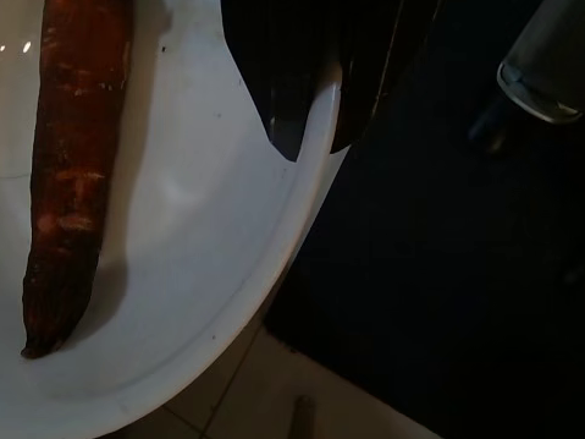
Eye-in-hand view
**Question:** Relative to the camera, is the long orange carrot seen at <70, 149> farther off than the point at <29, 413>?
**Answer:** Yes

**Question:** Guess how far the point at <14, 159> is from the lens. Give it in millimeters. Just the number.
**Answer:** 155

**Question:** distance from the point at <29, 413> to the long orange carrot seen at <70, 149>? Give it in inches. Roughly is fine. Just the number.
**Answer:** 3

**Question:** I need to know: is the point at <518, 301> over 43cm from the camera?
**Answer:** Yes

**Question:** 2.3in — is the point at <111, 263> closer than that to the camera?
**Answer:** No

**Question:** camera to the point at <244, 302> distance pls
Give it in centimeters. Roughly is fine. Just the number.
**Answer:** 8

